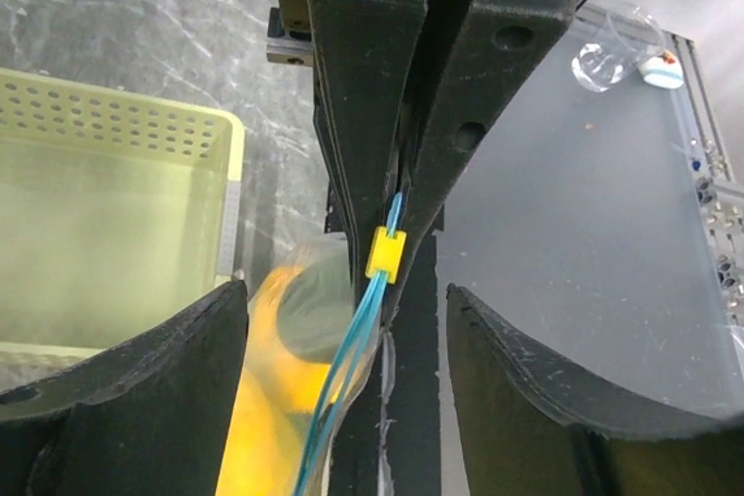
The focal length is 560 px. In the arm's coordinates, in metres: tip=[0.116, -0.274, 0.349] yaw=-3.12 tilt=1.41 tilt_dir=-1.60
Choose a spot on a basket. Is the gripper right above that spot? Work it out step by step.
Basket: pixel (30, 193)
Going straight down, the gripper lands at: (225, 457)
Error right in the image ≈ -0.188 m
Error up in the image ≈ 0.193 m
Image right, in the arm's axes = (cos(yaw), sin(yaw)) = (cos(-3.12), sin(-3.12)) = (-1.000, -0.022)
Image up, in the arm's axes = (-sin(yaw), cos(yaw)) = (0.022, -1.000)
Move = error right × image right + error up × image up = -0.188 × (-1.000, -0.022) + 0.193 × (0.022, -1.000) = (0.192, -0.189) m
New position = tip + move = (0.116, -0.274) + (0.192, -0.189) = (0.308, -0.463) m
Distance to move = √(0.192² + (-0.189)²) = 0.269 m
Lined up (within 0.02 m)? 0.269 ≥ 0.02, so no
